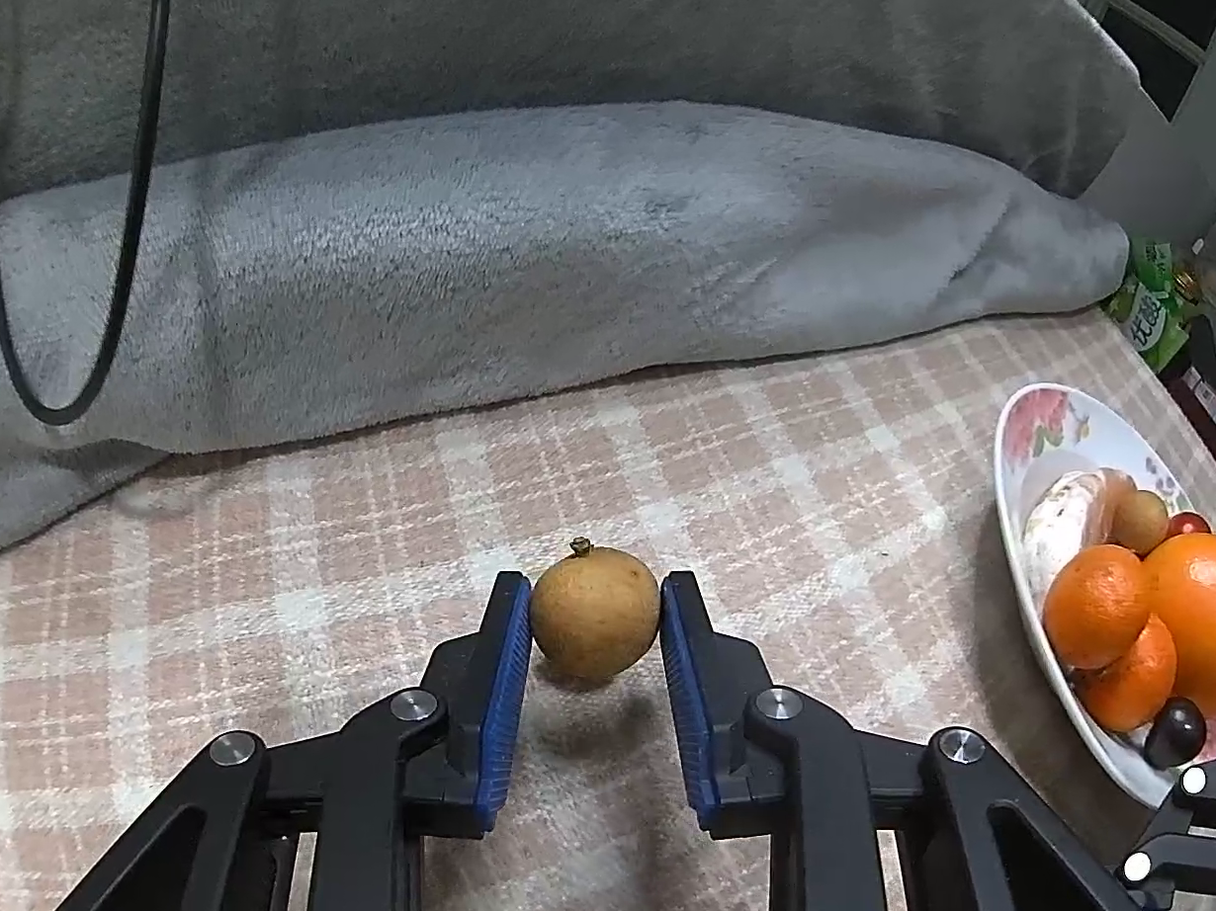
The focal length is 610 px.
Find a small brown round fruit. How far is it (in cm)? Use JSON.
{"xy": [594, 615], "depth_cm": 10.6}
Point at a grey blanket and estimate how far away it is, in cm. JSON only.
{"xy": [461, 252], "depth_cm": 13.5}
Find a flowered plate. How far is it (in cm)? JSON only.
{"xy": [1029, 420], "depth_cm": 18.9}
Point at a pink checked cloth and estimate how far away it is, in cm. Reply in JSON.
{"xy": [312, 568], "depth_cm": 13.3}
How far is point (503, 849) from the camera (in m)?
0.10
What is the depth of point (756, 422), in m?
0.20
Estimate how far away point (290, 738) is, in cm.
10.7
